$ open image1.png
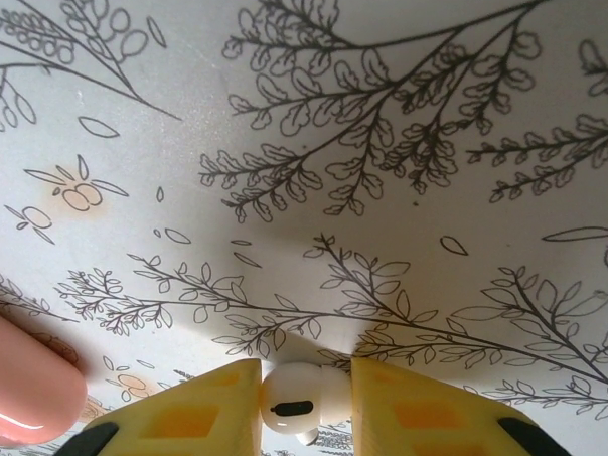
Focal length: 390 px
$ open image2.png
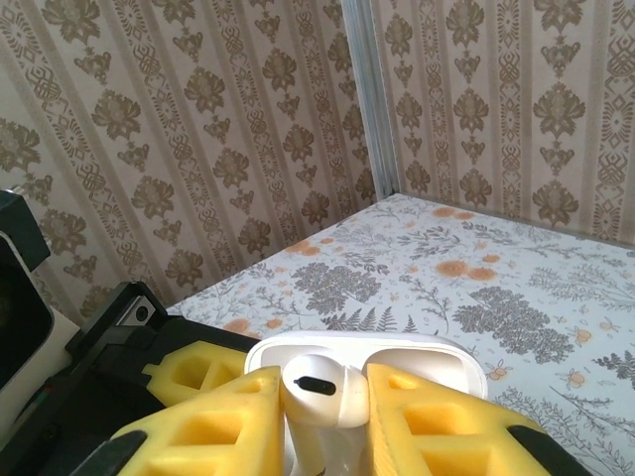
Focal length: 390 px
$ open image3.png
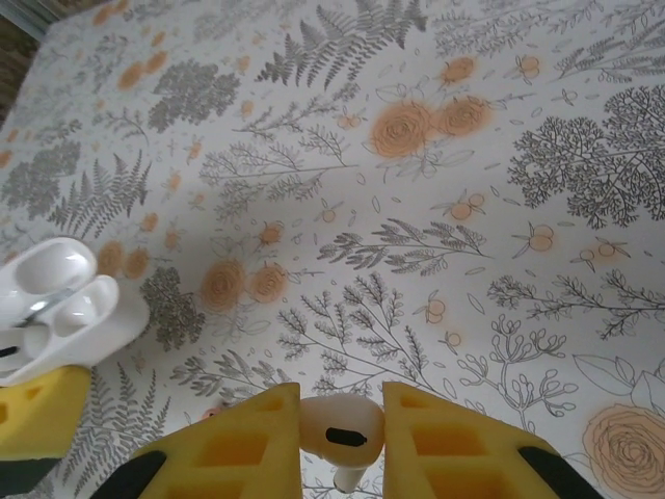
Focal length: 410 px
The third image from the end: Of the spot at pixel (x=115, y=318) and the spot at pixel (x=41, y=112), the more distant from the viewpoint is the spot at pixel (x=115, y=318).
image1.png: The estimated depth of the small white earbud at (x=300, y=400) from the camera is 8 centimetres.
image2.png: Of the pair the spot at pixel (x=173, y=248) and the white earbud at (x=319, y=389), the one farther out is the spot at pixel (x=173, y=248).
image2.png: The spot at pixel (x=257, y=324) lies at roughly 52 centimetres from the camera.
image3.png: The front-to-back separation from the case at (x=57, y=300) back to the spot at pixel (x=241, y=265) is 14 centimetres.
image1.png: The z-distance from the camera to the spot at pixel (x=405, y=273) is 7 centimetres.
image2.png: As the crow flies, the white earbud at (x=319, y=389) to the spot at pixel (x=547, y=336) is 39 centimetres.
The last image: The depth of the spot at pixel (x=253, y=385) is 27 centimetres.
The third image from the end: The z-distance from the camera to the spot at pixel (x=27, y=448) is 19 centimetres.
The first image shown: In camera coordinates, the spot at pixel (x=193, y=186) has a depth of 7 centimetres.
